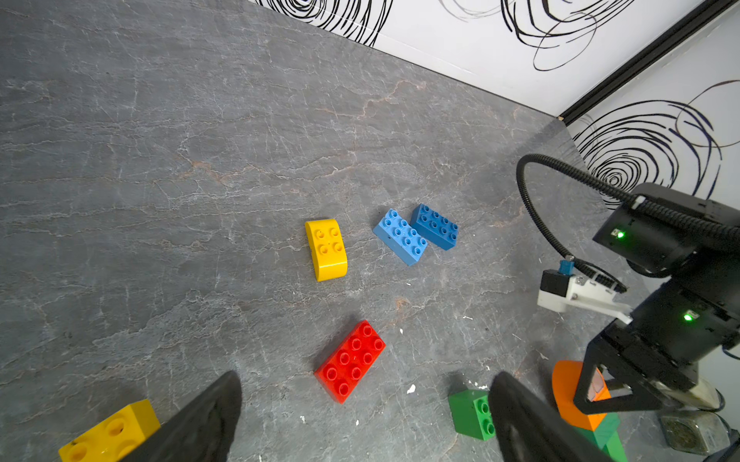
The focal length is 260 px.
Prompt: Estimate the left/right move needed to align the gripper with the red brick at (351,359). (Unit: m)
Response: 0.014 left

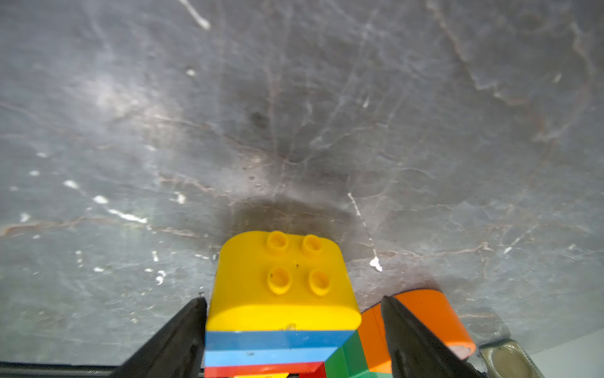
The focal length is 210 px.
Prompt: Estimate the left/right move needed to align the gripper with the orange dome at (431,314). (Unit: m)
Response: 0.088 right

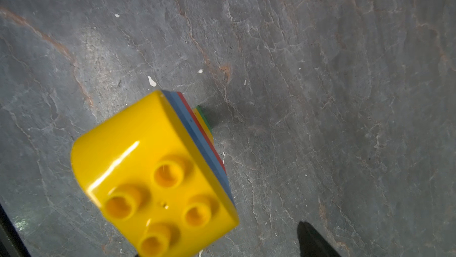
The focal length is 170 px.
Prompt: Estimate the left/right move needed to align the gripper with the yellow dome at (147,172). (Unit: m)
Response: 0.030 left

